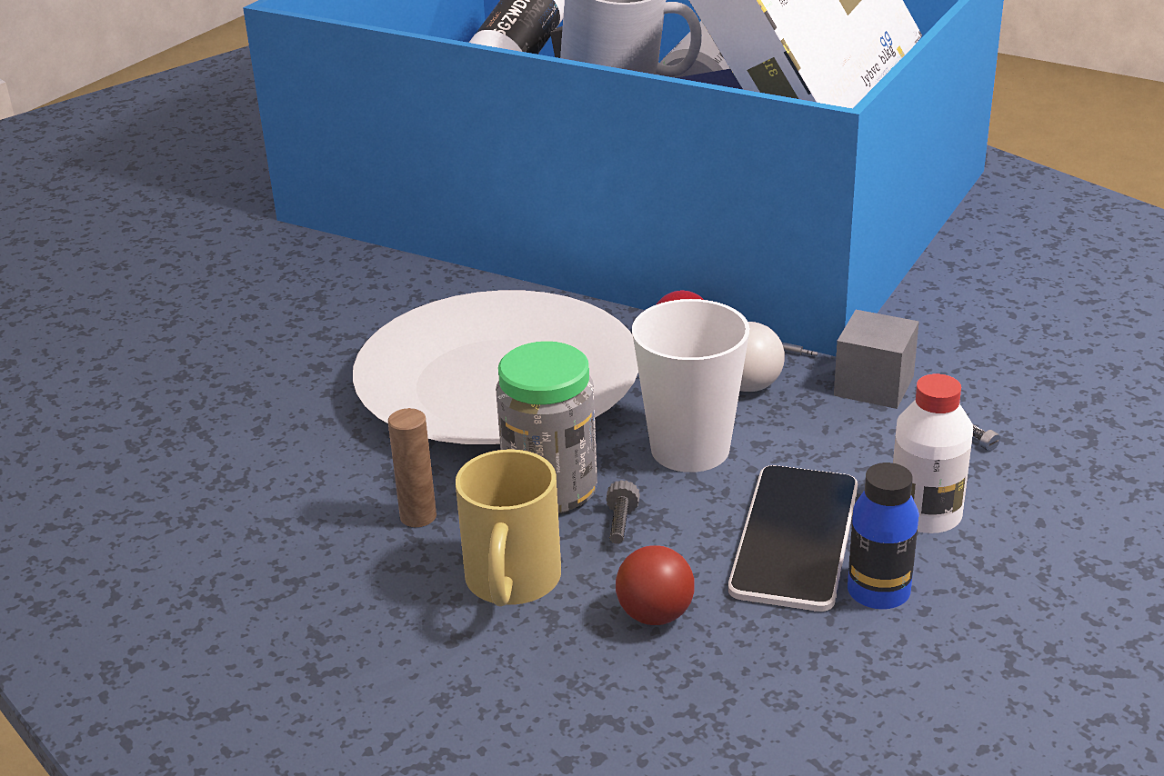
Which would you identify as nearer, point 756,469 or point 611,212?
point 756,469

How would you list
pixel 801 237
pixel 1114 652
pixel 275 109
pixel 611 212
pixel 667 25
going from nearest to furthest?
pixel 1114 652
pixel 801 237
pixel 611 212
pixel 275 109
pixel 667 25

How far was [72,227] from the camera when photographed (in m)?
1.561

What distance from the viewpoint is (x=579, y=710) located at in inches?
38.32

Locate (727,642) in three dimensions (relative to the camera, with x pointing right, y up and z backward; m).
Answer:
(0.095, -0.167, -1.020)

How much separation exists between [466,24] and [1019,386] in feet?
2.659

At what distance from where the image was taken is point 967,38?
1.409m

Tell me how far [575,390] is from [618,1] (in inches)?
19.90

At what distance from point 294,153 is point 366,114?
10.8cm

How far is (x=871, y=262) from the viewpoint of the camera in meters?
1.311

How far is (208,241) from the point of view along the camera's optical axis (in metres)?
1.525

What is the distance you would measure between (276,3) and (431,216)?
0.822ft

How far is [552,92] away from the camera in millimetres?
1314

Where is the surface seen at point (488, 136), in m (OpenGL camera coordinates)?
(-0.082, 0.222, -1.371)

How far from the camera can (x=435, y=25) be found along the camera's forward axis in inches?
67.19

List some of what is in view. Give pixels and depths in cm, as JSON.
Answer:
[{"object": "ball", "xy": [655, 585], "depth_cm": 100.4}, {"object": "bottle", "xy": [936, 452], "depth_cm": 106.8}]

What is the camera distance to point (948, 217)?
150.7 cm

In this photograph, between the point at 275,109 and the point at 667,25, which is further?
the point at 667,25
